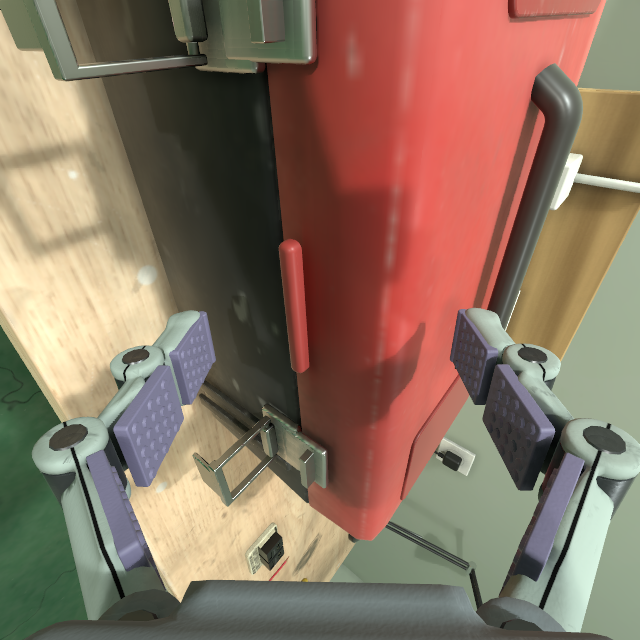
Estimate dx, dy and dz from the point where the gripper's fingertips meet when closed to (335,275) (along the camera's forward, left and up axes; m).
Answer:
(0.003, -0.002, 0.026)

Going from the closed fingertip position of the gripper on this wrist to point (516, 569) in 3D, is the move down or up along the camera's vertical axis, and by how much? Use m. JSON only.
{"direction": "down", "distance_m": 0.035}

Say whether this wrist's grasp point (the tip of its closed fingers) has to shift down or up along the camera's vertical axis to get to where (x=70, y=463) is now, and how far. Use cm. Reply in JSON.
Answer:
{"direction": "down", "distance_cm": 2.2}

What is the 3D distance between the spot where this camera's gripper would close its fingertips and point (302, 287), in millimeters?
30

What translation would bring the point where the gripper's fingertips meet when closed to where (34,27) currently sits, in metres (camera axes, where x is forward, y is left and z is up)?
(-0.051, 0.072, 0.078)

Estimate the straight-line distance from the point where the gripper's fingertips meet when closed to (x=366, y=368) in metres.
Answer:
0.028

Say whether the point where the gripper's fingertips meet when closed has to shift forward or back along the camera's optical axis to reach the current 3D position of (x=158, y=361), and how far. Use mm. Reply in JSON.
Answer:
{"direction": "back", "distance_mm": 26}

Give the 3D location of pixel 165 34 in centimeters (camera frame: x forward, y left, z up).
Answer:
(13.7, 5.6, 10.4)

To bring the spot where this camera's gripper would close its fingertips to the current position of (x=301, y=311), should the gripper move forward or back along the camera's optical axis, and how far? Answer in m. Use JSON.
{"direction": "forward", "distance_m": 0.022}

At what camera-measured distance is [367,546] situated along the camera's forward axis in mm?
1496

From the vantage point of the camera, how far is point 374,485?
21.6cm

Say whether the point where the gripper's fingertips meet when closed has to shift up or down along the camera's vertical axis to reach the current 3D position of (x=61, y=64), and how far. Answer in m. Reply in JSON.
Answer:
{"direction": "up", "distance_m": 0.071}

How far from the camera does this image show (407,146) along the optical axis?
0.103m

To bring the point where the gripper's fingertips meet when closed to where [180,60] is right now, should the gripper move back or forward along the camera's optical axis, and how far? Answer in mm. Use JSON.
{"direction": "back", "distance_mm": 27}

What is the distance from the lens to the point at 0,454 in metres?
0.992

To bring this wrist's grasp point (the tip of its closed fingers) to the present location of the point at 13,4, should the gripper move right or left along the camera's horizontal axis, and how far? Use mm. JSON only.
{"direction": "left", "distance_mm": 77}

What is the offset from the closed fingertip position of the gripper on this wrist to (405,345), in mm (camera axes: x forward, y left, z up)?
(11, -30, -1)

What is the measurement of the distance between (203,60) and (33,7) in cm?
4.5
